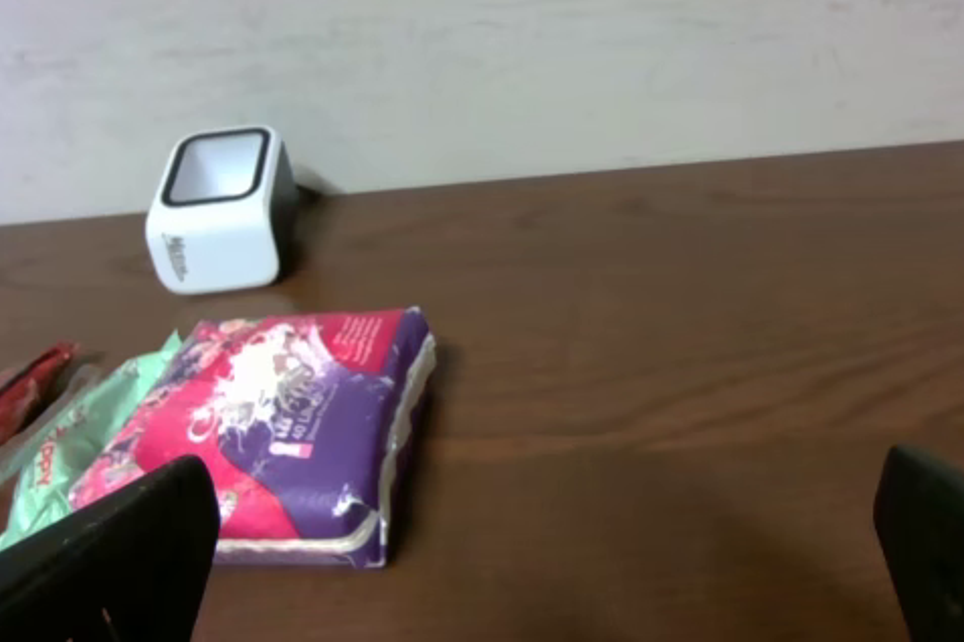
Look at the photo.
> What's the distance from the claw tips to the teal pack (cm)?
28.6 cm.
